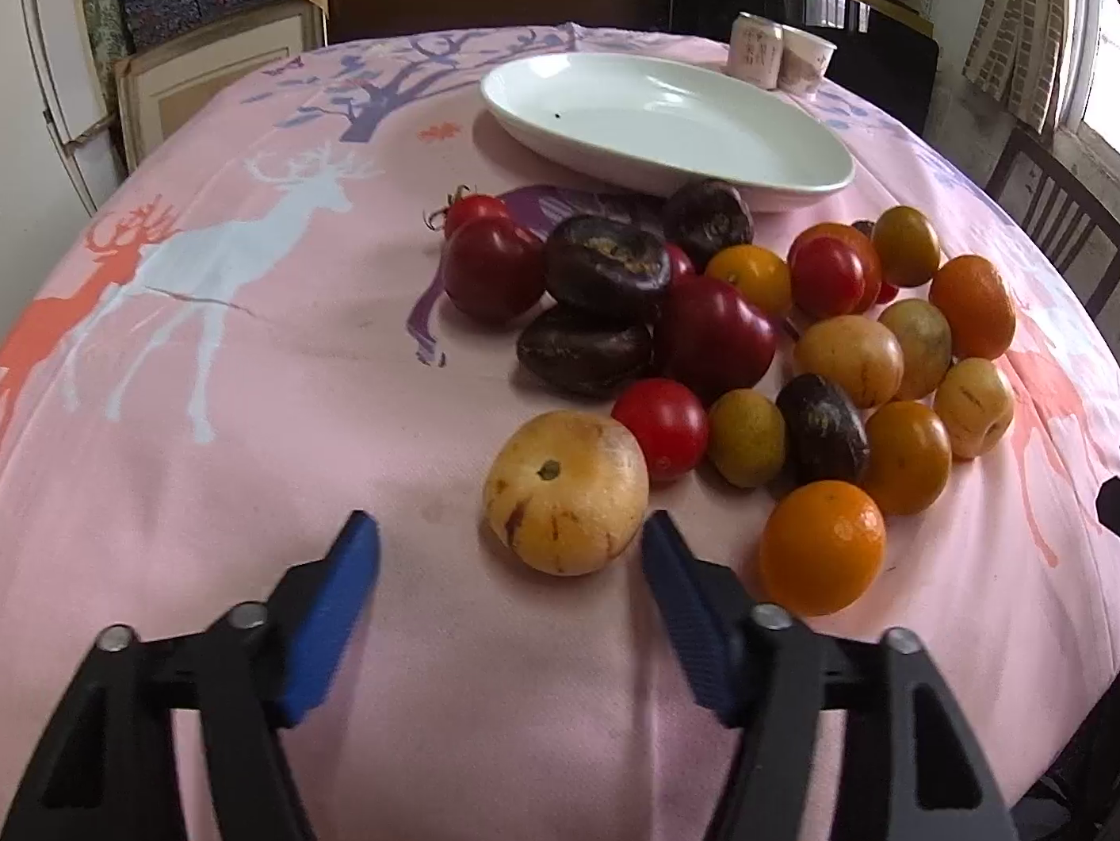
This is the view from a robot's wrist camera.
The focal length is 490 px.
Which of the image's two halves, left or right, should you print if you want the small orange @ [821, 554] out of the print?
left
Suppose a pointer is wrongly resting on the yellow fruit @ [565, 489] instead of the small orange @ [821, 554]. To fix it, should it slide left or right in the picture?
right
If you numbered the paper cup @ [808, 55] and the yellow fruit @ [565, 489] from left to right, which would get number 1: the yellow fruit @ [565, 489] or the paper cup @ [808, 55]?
the yellow fruit
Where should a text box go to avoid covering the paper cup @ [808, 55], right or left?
left
